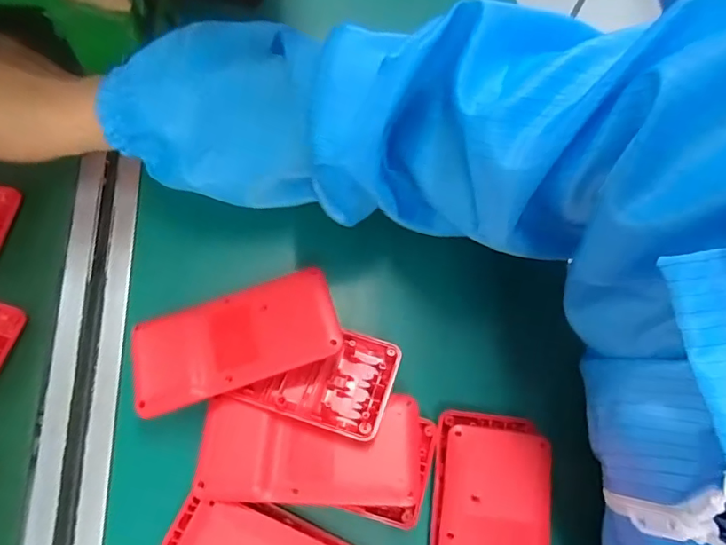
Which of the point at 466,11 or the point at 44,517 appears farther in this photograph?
the point at 44,517

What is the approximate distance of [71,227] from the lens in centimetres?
33.7

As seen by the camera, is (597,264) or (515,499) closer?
(597,264)

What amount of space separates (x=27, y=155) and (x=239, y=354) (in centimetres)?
19.0

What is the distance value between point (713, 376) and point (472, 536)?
0.572 feet

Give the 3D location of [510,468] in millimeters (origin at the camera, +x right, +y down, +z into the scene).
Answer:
(85, 112, 291)

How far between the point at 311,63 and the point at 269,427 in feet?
0.670

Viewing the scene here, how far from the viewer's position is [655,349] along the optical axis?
8.64 inches

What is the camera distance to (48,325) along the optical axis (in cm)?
31.4

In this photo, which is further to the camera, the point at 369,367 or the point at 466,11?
the point at 369,367

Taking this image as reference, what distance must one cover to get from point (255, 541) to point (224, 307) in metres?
0.131

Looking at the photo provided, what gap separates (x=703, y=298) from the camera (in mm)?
162

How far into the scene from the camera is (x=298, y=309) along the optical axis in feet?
0.992

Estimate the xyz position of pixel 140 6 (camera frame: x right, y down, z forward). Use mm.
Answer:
(-128, -153, 292)

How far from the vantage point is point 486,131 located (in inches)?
8.99

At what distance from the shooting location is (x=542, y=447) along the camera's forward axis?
29.5 centimetres

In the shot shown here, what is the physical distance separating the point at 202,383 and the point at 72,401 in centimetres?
8.3

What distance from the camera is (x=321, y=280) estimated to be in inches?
12.29

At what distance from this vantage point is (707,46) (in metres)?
0.174

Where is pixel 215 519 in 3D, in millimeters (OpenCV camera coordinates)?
(-78, 131, 269)

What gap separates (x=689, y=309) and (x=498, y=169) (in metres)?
0.100
